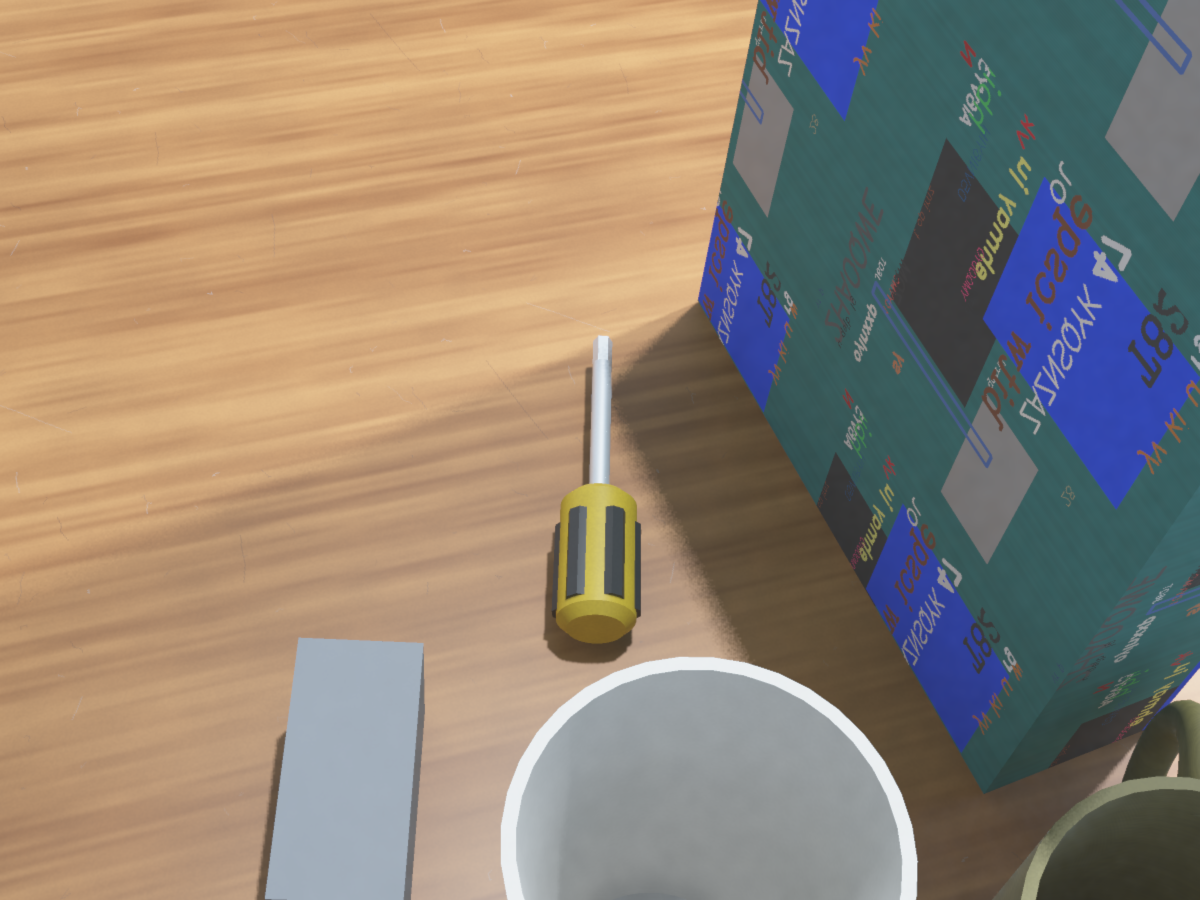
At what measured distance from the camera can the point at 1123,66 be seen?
0.302m

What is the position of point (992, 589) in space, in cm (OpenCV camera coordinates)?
(10.0, 3.5, 40.5)

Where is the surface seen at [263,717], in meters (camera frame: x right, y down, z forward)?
(-0.093, 0.074, 0.438)

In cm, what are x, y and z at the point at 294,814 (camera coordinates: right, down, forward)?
(-7.3, 8.7, 38.0)

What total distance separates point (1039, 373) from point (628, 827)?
145mm

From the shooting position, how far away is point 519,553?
1.558ft

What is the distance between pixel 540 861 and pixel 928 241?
17.3cm

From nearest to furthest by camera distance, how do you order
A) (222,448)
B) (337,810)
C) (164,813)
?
(337,810) < (164,813) < (222,448)

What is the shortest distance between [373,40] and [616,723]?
343 mm

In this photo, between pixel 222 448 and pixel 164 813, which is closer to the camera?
pixel 164 813

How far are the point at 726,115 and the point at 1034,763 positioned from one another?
0.271 m

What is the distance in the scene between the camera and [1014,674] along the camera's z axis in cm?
40.6

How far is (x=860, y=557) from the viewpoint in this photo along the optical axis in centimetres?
47.3

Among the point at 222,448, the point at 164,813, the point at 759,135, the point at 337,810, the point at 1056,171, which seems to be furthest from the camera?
the point at 222,448

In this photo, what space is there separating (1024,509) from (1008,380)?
3.2 centimetres

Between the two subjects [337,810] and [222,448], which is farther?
[222,448]

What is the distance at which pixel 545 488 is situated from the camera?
48.9 centimetres

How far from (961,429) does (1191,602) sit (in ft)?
0.222

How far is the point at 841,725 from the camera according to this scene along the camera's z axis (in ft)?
1.094

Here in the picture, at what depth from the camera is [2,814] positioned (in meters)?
0.416

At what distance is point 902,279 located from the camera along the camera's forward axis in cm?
40.3

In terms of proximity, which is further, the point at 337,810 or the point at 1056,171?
the point at 337,810

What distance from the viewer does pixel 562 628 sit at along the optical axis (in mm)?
451
